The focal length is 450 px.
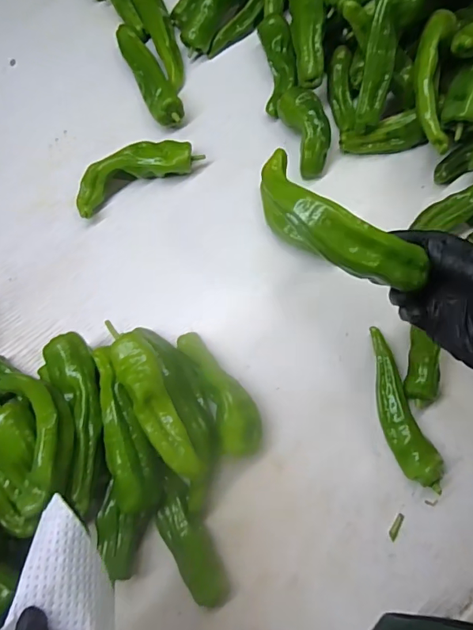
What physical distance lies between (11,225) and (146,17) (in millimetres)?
319

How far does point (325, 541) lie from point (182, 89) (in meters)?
0.553

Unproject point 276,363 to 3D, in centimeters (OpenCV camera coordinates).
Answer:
(4.3, 5.1, 47.9)

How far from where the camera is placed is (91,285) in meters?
0.535

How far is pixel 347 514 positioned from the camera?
44.0cm

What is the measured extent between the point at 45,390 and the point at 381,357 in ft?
1.073

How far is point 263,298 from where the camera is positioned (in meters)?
0.503

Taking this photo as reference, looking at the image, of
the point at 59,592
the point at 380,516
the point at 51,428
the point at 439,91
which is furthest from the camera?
the point at 439,91

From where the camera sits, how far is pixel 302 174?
1.711 feet

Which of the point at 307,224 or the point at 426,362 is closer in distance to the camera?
the point at 307,224

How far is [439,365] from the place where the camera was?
17.68 inches

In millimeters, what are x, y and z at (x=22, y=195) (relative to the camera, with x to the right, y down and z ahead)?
(-264, -149, 559)

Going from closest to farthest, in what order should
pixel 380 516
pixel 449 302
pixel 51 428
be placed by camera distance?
1. pixel 449 302
2. pixel 51 428
3. pixel 380 516

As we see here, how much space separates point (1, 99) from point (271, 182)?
0.463 m

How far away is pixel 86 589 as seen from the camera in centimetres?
30.3

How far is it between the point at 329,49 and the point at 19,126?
409 millimetres

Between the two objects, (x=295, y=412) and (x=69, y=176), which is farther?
(x=69, y=176)

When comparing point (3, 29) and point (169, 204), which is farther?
point (3, 29)

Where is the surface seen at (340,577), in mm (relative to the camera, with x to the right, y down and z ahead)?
(99, 248, 425)

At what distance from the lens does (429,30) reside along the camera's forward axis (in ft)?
1.571

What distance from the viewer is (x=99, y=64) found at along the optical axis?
1.955ft

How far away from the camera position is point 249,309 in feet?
1.649

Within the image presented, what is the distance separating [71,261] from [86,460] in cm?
24.3
